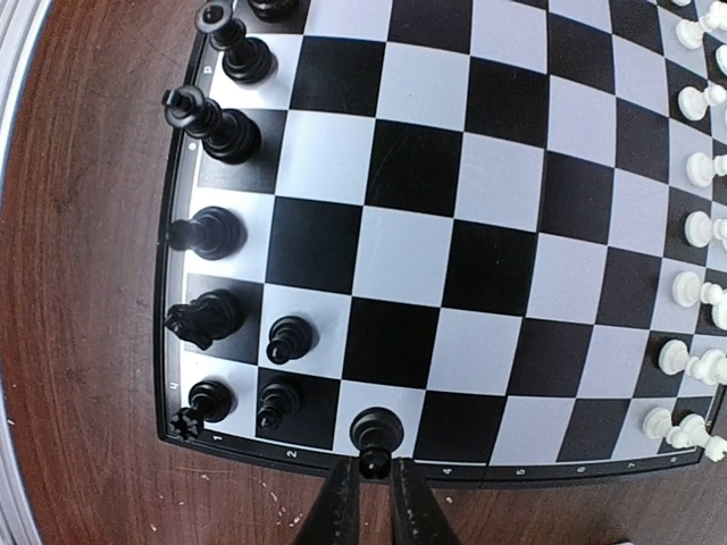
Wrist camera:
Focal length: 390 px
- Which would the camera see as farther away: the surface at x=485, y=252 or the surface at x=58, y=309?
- the surface at x=58, y=309
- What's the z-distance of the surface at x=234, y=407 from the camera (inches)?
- ~5.5 inches
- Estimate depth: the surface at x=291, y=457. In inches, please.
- ~5.5 inches
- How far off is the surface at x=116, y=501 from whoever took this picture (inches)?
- ~6.4 inches
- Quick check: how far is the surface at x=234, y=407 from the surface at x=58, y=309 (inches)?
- ~4.5 inches
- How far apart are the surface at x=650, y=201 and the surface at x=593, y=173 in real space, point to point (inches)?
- ~1.2 inches
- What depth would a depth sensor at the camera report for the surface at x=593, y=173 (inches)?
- ~5.1 inches
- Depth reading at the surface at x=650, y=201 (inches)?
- ~5.1 inches
